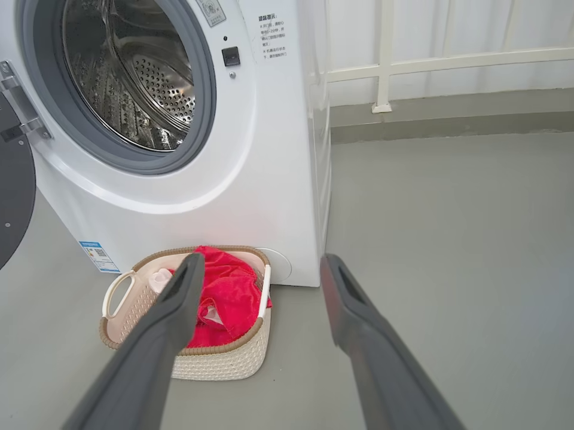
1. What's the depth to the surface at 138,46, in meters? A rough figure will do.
0.67 m, roughly.
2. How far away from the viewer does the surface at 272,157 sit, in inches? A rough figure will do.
Its depth is about 18 in.
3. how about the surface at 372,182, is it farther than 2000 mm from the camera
No
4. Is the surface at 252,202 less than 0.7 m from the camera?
Yes
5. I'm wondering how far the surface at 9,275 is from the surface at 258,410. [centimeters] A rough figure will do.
About 90 cm apart.
